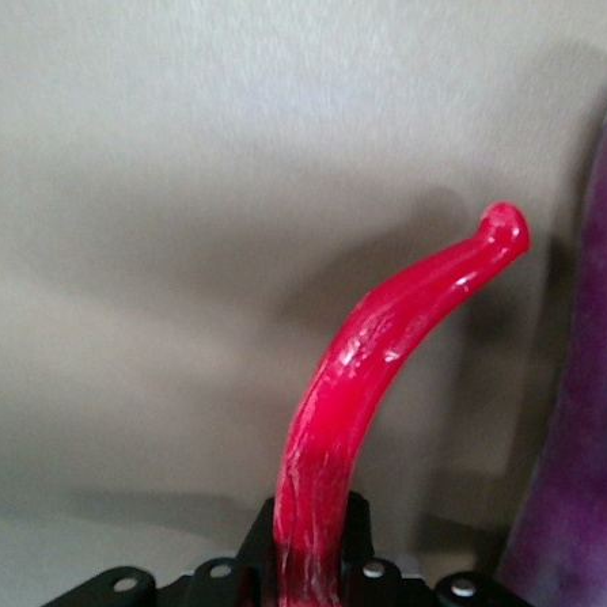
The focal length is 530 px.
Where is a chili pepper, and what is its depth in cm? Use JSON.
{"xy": [398, 313], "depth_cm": 11.7}
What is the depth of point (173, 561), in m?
0.161
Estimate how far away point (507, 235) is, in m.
0.117
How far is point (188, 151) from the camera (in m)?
0.120
